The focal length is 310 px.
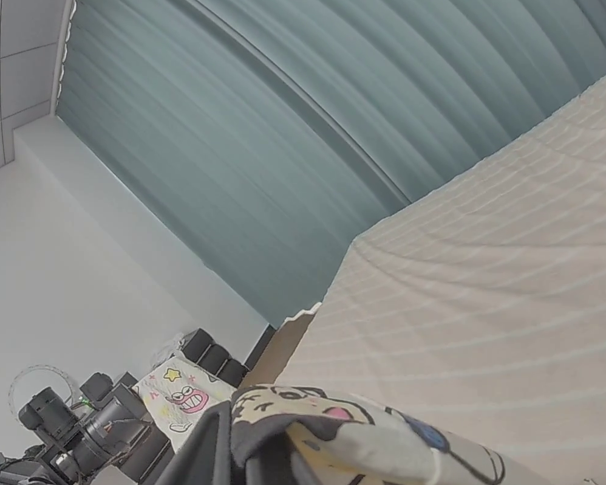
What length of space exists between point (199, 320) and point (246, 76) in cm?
180.8

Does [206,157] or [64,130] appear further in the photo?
[64,130]

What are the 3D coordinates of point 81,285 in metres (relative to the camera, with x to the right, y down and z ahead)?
(-1.779, 0.359, 2.112)

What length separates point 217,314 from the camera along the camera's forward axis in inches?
97.40

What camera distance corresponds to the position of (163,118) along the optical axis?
1880 mm

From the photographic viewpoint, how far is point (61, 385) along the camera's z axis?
5.694 feet

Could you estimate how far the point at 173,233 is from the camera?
2509mm

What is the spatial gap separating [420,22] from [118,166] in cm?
239.4

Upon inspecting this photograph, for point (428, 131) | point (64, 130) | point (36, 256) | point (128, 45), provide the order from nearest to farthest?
1. point (428, 131)
2. point (128, 45)
3. point (36, 256)
4. point (64, 130)

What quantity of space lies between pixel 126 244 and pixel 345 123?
185.6 centimetres

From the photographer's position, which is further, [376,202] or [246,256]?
[246,256]

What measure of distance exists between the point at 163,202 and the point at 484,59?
2.283 m

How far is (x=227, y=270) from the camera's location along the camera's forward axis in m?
2.517

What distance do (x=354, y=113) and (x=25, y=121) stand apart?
9.018ft

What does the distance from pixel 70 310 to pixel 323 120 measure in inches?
90.06

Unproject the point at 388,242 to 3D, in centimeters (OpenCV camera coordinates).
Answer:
(36.4, -0.1, 135.0)

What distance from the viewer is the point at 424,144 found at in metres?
1.459

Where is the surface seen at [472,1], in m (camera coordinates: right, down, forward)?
(0.737, -0.944, 1.035)

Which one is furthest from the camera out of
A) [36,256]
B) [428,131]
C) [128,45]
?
[36,256]

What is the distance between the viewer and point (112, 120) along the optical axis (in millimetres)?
2031

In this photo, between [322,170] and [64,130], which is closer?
[322,170]

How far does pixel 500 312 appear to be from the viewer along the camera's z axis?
24.74 inches

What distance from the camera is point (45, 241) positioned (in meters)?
2.048
